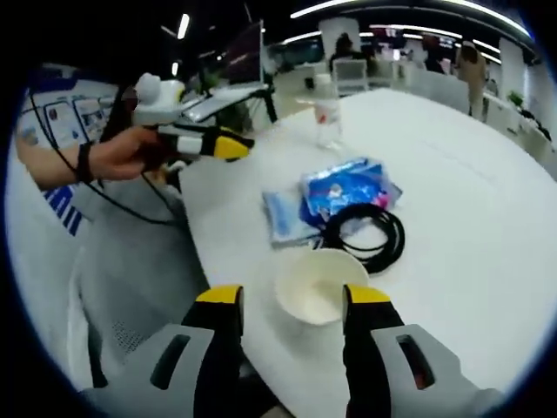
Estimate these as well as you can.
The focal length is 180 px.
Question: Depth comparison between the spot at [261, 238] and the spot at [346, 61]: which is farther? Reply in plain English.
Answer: Depth comparison of the spot at [261, 238] and the spot at [346, 61]: the farther is the spot at [346, 61].

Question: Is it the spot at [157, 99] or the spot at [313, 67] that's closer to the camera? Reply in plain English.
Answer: When the spot at [157, 99] and the spot at [313, 67] are compared by distance to the camera, the closer is the spot at [157, 99].

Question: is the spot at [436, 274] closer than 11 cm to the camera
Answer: nope

